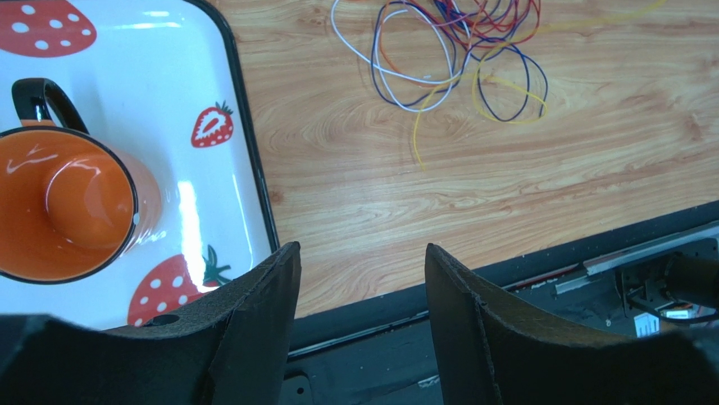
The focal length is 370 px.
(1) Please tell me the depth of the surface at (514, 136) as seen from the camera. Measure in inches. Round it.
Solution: 16 in
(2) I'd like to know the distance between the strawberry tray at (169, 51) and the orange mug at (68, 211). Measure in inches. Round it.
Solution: 6 in
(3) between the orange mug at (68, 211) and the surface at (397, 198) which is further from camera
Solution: The surface at (397, 198)
